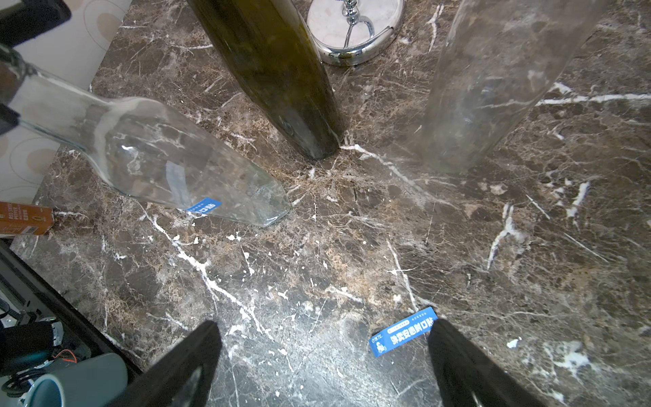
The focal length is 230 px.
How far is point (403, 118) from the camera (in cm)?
29.9
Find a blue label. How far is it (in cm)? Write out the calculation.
Location: (414, 325)
Edges: (371, 347), (436, 315)
Span in the image = √((436 − 371)² + (347 − 315)²) = 72 px
True span ≈ 7.8 cm
Distance = focal length × true span / span in the image = 230 × 7.8 / 72 = 24.9 cm
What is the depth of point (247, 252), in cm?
32.3
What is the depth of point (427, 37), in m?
0.312
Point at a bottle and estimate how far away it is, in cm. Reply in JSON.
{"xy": [258, 33], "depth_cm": 14.9}
